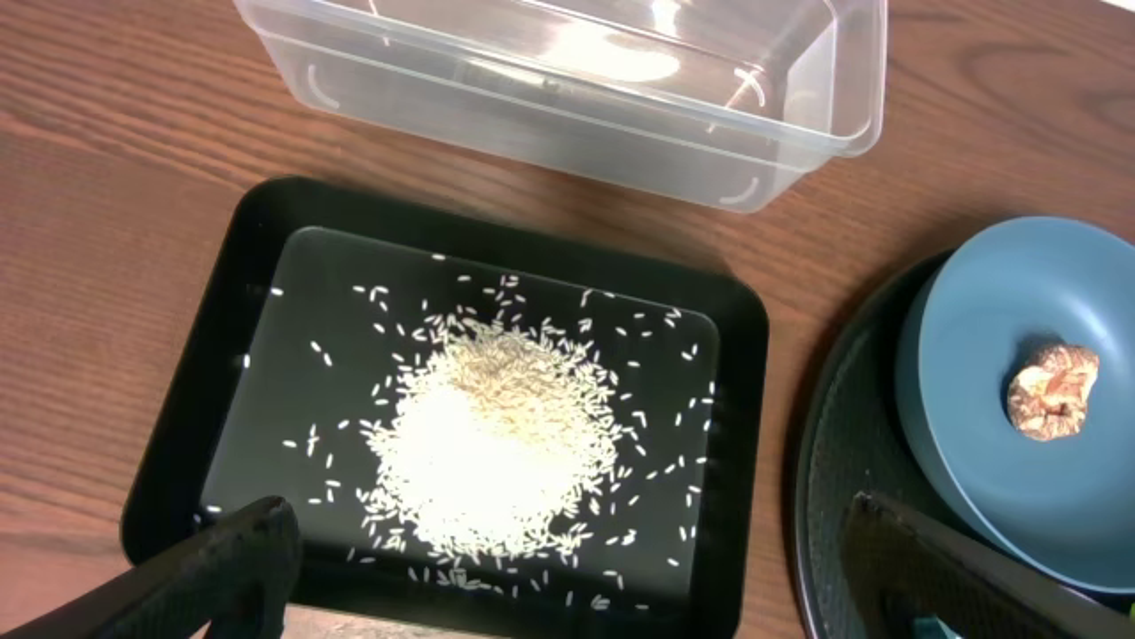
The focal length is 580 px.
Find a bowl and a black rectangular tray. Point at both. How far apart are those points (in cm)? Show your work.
Bowl: at (1031, 290), depth ~ 36.1 cm
Black rectangular tray: at (245, 405), depth ~ 28.7 cm
Offset across the image ~ 45.9 cm
Depth offset = 36.1 - 28.7 = 7.4 cm
Distance = sqrt(offset across the image**2 + depth offset**2) = sqrt(45.9**2 + 7.4**2) = 46.5 cm
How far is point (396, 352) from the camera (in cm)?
30.4
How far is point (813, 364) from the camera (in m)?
0.345
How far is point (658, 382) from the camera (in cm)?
32.3
